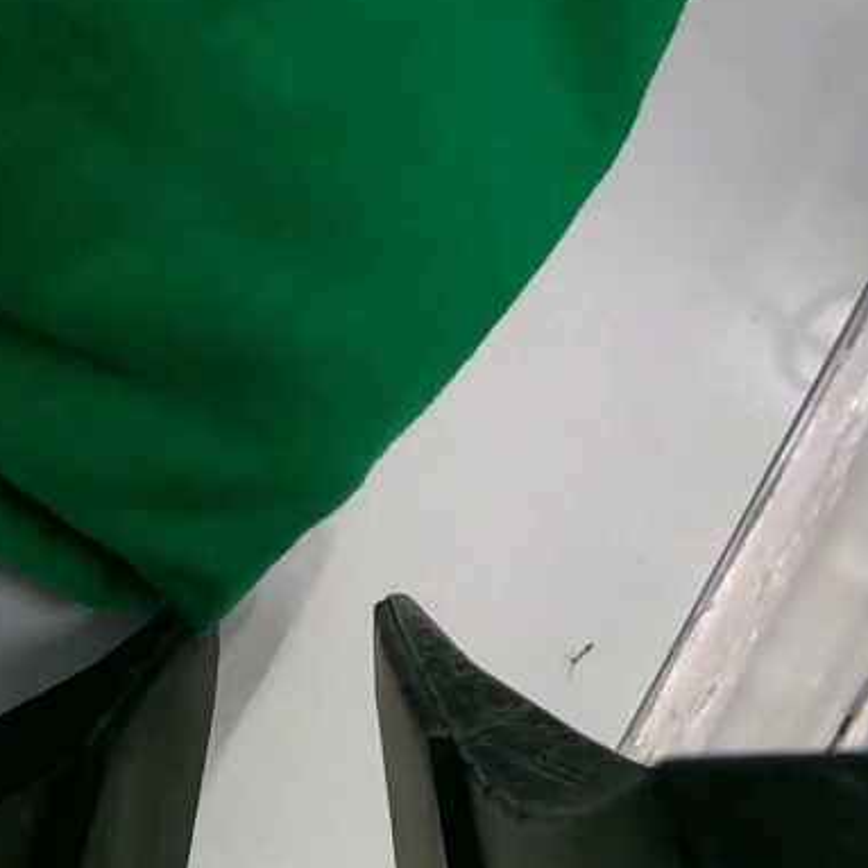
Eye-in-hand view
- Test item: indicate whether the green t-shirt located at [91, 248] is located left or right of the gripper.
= left
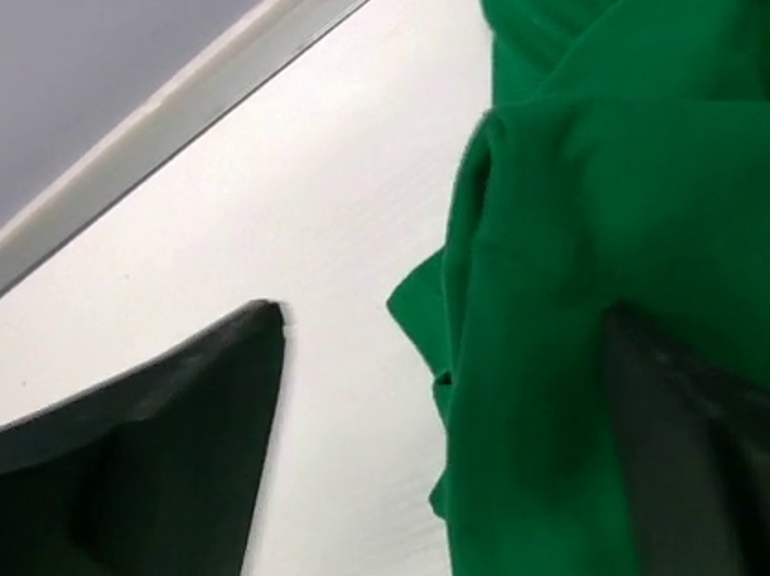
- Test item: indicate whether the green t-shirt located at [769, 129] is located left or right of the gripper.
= right
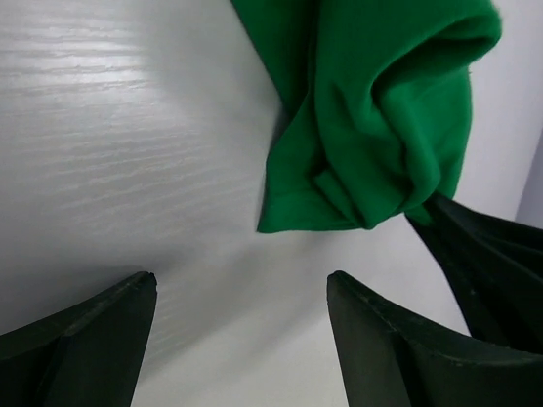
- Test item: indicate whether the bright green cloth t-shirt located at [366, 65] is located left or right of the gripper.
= right
